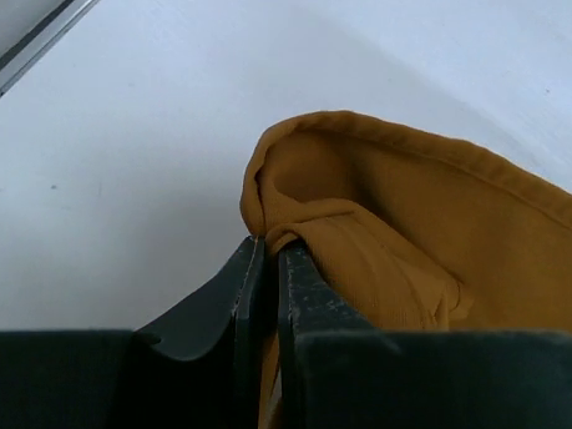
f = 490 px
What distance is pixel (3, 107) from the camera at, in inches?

About 13.5 inches.

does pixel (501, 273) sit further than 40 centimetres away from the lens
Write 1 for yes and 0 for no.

0

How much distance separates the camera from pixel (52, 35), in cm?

About 35.9 centimetres.

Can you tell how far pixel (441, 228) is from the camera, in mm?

About 225 millimetres.

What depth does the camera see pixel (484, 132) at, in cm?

About 36.1 centimetres.

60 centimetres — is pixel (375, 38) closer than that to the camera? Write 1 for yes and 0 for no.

1

